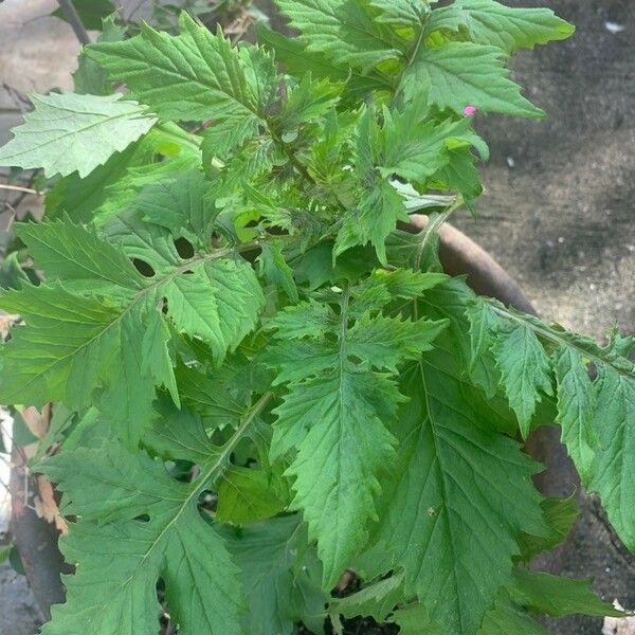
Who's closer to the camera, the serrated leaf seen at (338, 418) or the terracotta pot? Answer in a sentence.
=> Between the serrated leaf seen at (338, 418) and the terracotta pot, the one more in the foreground is the serrated leaf.
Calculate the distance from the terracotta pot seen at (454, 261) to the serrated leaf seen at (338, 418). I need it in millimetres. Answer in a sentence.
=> Going straight from the terracotta pot seen at (454, 261) to the serrated leaf seen at (338, 418) covers 243 millimeters.
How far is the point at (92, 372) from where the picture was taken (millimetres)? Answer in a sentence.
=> The z-distance from the camera to the point at (92, 372) is 568 millimeters.
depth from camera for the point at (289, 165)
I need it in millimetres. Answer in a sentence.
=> The camera depth at the point at (289, 165) is 589 millimeters.
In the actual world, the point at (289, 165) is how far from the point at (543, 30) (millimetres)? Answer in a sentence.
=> The 3D distance between the point at (289, 165) and the point at (543, 30) comes to 155 millimeters.
